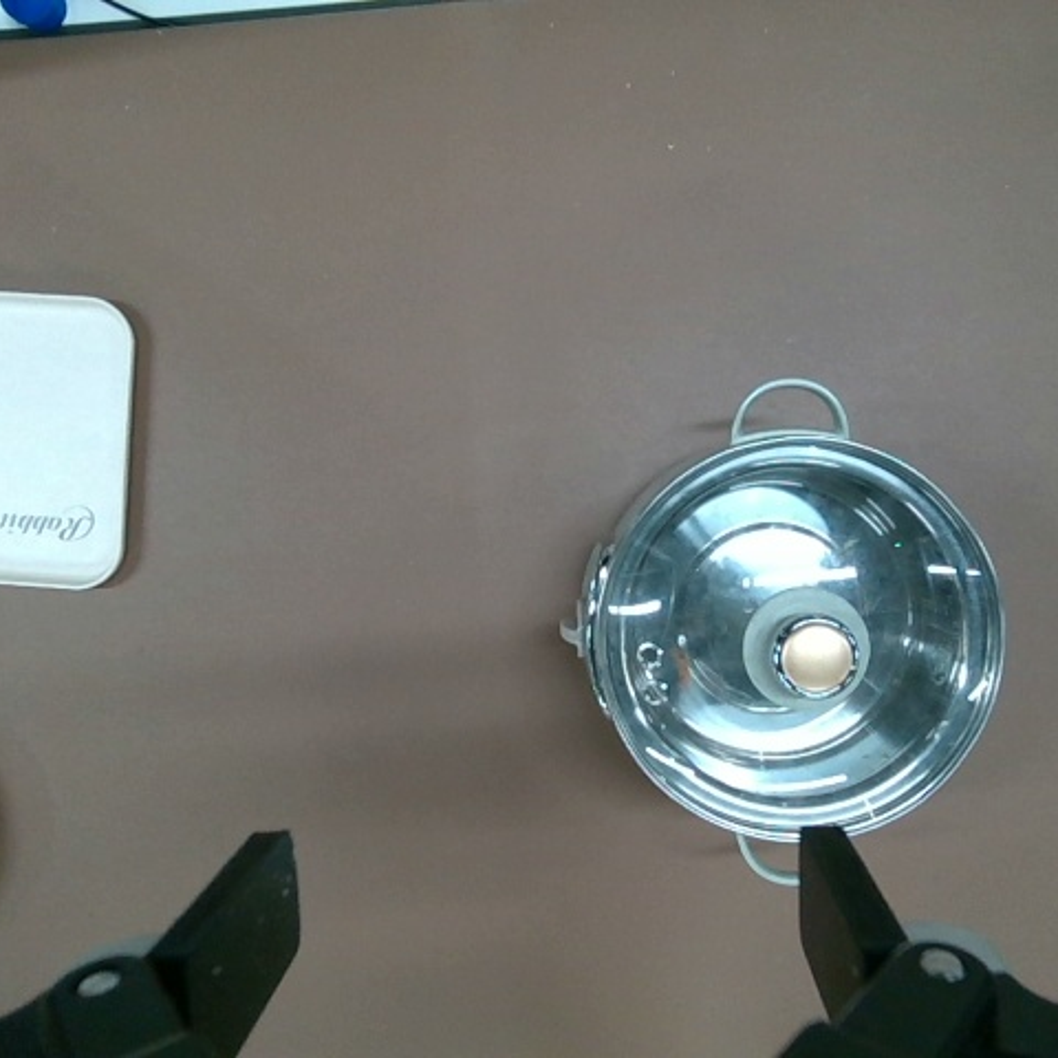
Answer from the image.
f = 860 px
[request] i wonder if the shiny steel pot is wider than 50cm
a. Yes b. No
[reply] b. No
